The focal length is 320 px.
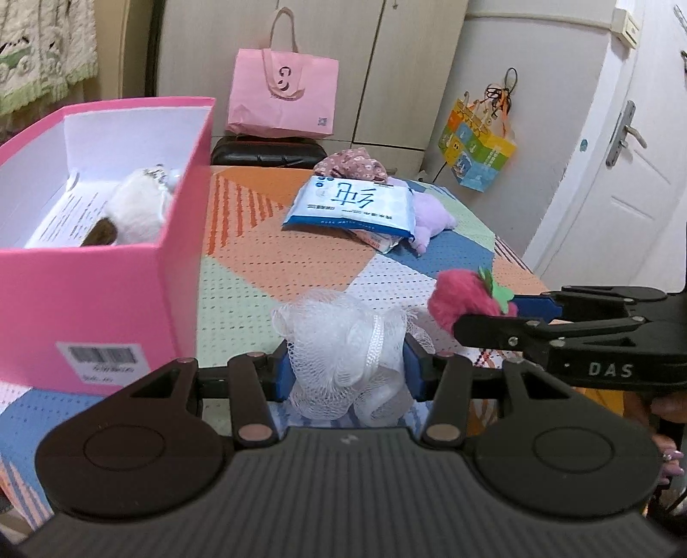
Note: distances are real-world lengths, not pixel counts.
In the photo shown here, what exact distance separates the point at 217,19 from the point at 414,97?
76.8cm

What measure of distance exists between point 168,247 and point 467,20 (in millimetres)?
1405

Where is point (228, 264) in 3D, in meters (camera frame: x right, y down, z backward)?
(-0.101, 0.000, -0.262)

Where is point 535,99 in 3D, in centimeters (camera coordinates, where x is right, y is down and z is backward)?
(55.1, -48.3, -72.7)

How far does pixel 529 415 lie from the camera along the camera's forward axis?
5.9cm

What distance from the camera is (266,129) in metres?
0.852

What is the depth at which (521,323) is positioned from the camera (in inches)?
5.82

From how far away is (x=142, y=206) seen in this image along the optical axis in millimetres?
202

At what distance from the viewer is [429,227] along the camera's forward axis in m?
0.338

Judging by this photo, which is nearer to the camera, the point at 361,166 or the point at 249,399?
the point at 249,399

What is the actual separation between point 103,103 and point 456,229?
0.470 m

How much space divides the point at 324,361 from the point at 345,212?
0.199 m

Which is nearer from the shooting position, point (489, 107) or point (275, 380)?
point (275, 380)

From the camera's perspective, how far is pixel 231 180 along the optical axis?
38.4 centimetres

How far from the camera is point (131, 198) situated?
7.81 inches

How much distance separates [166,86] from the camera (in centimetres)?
76.1

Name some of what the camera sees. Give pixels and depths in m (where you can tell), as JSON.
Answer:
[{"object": "pink tote bag", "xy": [284, 95], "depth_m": 0.825}, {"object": "blue-and-white tissue pack", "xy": [352, 208], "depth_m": 0.307}, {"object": "white mesh bath sponge", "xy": [344, 344]}, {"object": "floral cloth", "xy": [357, 163], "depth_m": 0.348}, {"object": "white fluffy toy", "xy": [138, 210], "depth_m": 0.200}, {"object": "open pink box", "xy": [112, 275], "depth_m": 0.094}]
